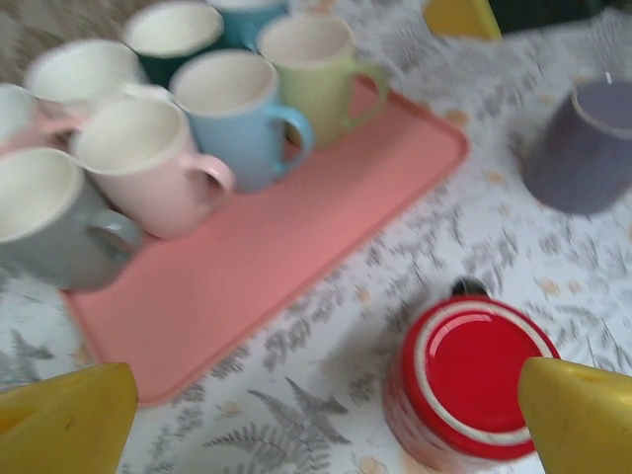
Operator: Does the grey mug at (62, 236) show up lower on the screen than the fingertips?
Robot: No
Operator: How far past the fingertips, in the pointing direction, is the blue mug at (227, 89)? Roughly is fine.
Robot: 29 centimetres
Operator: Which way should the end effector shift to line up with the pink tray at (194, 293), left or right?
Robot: Left
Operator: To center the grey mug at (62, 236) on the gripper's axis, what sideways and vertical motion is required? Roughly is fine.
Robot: Left by 17 centimetres, down by 4 centimetres
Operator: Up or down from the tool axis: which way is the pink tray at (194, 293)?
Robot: Down
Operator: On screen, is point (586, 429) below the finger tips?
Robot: Yes
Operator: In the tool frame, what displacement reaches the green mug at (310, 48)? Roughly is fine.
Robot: Left by 1 centimetre, up by 7 centimetres, forward by 33 centimetres
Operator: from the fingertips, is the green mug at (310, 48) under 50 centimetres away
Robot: Yes
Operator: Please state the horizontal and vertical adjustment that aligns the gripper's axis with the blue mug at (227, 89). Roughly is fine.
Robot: Left by 8 centimetres, up by 4 centimetres
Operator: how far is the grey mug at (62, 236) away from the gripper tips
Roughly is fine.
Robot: 23 centimetres
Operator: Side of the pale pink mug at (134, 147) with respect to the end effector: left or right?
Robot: Left
